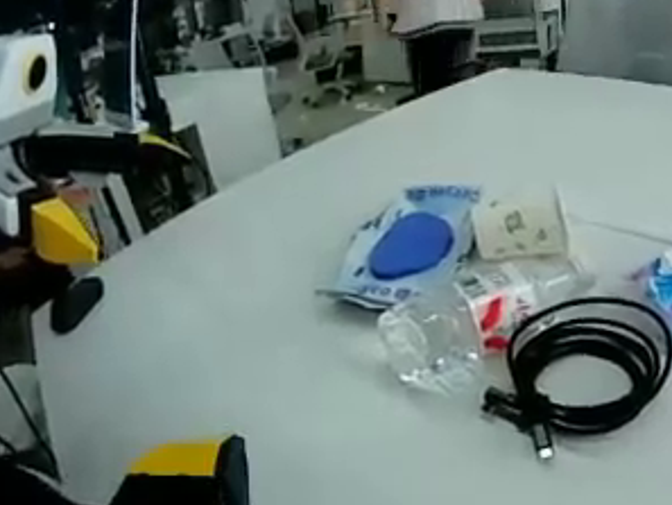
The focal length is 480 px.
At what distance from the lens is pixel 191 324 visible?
0.507 meters

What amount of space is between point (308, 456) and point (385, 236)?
0.262 metres

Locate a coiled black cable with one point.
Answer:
[589, 352]

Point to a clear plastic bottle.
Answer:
(449, 315)

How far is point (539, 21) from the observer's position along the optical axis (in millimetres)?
2729

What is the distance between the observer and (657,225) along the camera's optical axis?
423mm

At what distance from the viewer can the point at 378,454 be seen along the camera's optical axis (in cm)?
31.1

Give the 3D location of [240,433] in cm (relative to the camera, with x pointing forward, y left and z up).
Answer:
(36.2, 8.5, -14.0)

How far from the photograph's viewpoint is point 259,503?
30.2cm

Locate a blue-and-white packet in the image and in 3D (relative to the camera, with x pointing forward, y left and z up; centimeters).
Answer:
(403, 243), at (49.4, -7.1, 0.9)

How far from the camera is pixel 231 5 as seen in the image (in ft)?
18.001

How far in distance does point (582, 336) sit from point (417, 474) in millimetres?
165

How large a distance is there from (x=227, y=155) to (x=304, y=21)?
3.821 meters

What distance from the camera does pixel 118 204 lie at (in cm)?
178.5

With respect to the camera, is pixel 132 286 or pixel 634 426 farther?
pixel 132 286

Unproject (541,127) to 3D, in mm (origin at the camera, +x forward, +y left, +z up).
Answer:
(736, -340, 214)

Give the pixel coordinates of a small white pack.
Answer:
[521,223]

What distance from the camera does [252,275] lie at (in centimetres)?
55.9

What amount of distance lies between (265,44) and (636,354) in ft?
18.479

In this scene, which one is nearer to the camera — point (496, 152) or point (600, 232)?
point (600, 232)

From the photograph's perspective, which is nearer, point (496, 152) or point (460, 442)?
point (460, 442)
